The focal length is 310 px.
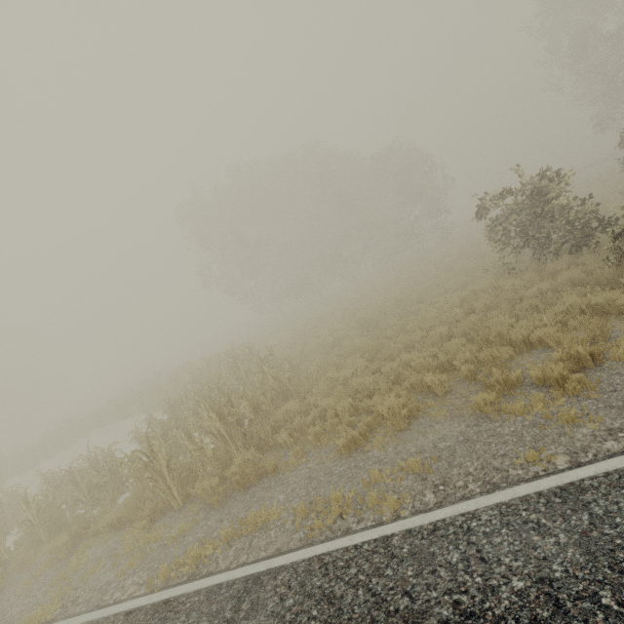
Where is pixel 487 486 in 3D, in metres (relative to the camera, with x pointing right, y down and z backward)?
(2.33, 2.31, -4.13)

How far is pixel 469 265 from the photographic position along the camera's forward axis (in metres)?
16.5

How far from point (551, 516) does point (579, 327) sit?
550 cm

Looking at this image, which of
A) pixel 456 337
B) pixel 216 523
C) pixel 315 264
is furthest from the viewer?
pixel 315 264

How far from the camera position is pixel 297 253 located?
1345 inches

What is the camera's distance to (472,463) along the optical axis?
15.2 ft

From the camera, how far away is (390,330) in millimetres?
12344

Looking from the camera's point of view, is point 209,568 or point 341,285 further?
point 341,285

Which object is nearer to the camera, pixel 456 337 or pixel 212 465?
pixel 212 465

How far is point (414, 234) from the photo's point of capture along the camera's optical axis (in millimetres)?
32656

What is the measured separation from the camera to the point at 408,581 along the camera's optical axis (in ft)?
10.8

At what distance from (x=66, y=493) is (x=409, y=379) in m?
11.6

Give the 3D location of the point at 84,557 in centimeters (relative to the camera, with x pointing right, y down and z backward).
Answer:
(-505, 544, -693)

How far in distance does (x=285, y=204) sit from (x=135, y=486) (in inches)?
1226

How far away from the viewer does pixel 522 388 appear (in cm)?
574

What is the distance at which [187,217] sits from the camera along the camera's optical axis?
109 ft

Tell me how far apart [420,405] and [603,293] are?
485 cm

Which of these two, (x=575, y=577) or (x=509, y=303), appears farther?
(x=509, y=303)

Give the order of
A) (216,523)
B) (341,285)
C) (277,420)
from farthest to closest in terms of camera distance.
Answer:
(341,285) > (277,420) > (216,523)

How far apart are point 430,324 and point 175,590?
9.04 m

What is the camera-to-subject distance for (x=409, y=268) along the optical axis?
27031 millimetres

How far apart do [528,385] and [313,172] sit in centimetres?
3209
